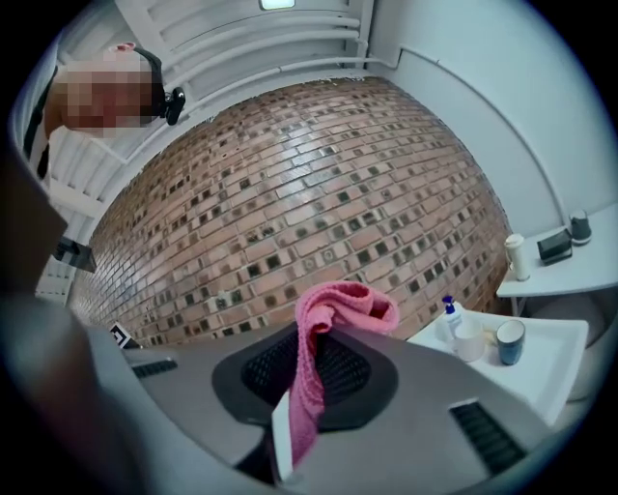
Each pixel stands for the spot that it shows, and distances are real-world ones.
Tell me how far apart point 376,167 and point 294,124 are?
48.7cm

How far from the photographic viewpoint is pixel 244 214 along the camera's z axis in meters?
0.548

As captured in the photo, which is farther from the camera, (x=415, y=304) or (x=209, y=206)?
(x=209, y=206)

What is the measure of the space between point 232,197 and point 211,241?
0.203 meters

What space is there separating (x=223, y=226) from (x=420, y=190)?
0.869m

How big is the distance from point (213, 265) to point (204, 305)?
6.54 inches

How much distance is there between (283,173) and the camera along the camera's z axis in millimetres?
577

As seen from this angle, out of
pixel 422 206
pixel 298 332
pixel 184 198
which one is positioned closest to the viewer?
pixel 298 332

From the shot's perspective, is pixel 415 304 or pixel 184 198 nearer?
pixel 415 304

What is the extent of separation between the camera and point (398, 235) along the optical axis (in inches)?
19.86

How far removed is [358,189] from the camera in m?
0.548

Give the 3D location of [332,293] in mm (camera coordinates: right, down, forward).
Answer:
(19, 36, 105)

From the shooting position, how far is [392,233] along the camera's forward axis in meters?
0.507

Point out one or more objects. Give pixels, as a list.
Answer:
- pink cloth (307,372)

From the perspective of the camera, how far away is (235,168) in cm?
60.0

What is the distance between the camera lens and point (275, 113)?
0.678 metres

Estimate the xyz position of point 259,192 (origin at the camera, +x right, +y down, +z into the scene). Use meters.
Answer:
(-0.200, -0.217, 0.563)

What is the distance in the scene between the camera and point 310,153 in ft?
1.950
